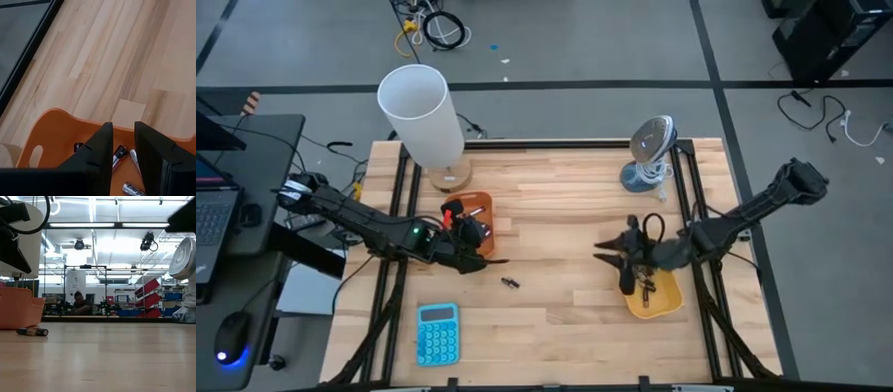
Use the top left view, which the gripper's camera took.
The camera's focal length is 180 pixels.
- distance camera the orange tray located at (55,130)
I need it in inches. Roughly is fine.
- ~9 in
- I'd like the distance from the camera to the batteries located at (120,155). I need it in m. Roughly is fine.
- ~0.22 m
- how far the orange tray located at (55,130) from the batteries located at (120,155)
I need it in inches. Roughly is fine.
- ~3 in
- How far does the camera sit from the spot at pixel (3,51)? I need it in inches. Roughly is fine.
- ~90 in
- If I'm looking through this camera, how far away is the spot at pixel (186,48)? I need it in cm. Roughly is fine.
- ~25 cm
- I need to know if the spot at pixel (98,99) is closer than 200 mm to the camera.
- no
